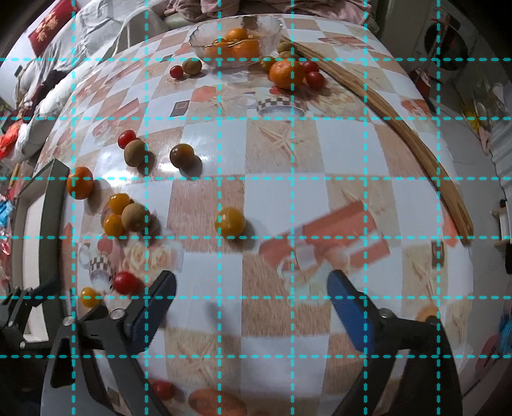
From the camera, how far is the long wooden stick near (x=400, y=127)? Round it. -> Roughly 0.15m from the viewpoint.
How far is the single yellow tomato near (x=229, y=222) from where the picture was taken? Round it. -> Roughly 0.13m.
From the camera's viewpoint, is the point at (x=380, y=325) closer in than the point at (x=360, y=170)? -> Yep
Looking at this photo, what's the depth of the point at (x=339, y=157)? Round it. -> Its depth is about 0.15m.
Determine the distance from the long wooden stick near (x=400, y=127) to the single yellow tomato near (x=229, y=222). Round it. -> Straight line: 0.20m.
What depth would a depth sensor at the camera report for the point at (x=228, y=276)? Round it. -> 0.14m, roughly.
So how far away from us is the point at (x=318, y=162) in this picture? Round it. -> It's about 0.16m away.
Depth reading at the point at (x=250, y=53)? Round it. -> Approximately 0.17m.
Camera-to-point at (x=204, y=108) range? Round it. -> 0.19m, roughly.
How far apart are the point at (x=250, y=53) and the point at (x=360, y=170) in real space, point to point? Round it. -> About 0.19m, straight-line.
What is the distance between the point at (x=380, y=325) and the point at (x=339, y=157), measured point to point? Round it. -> It's about 0.14m.
